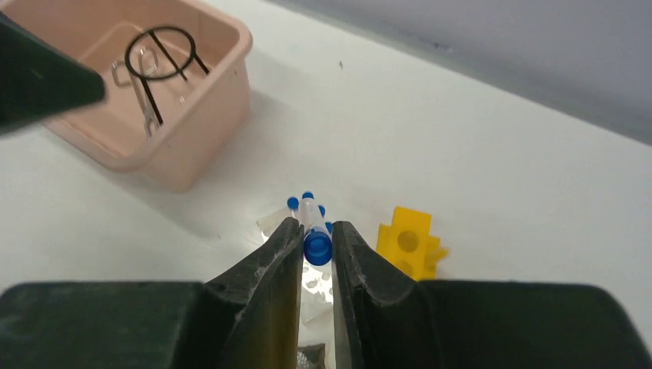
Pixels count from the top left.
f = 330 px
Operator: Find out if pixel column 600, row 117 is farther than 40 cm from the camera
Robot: yes
